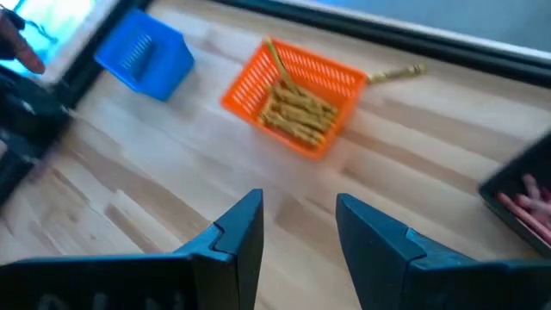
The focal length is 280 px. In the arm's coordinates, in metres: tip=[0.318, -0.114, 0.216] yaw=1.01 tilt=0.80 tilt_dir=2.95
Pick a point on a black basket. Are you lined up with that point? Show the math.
Black basket: at (504, 179)
Spot straight below the gripper: (362, 243)
Offset right in the image ~ 0.135 m
Offset up in the image ~ 0.052 m
Image right, in the arm's axes = (cos(yaw), sin(yaw)) = (cos(1.01), sin(1.01)) = (0.532, 0.847)
Image up, in the arm's axes = (-sin(yaw), cos(yaw)) = (-0.847, 0.532)
Move = offset right * image right + offset up * image up = 0.135 * (0.532, 0.847) + 0.052 * (-0.847, 0.532) = (0.028, 0.142) m
Target = tip + move = (0.318, -0.114) + (0.028, 0.142) = (0.346, 0.028) m
Length of the move = sqrt(0.028**2 + 0.142**2) = 0.145 m
Lined up (within 0.02 m)? 0.145 >= 0.02, so no
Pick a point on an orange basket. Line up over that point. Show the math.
Orange basket: at (336, 82)
Spot straight below the gripper: (362, 243)
Offset right in the image ~ -0.010 m
Offset up in the image ~ 0.192 m
Image right, in the arm's axes = (cos(yaw), sin(yaw)) = (cos(1.01), sin(1.01)) = (0.532, 0.847)
Image up, in the arm's axes = (-sin(yaw), cos(yaw)) = (-0.847, 0.532)
Move = offset right * image right + offset up * image up = -0.010 * (0.532, 0.847) + 0.192 * (-0.847, 0.532) = (-0.168, 0.094) m
Target = tip + move = (0.318, -0.114) + (-0.168, 0.094) = (0.150, -0.020) m
Length of the move = sqrt((-0.168)**2 + 0.094**2) = 0.193 m
Lined up already (within 0.02 m)? 0.193 >= 0.02, so no
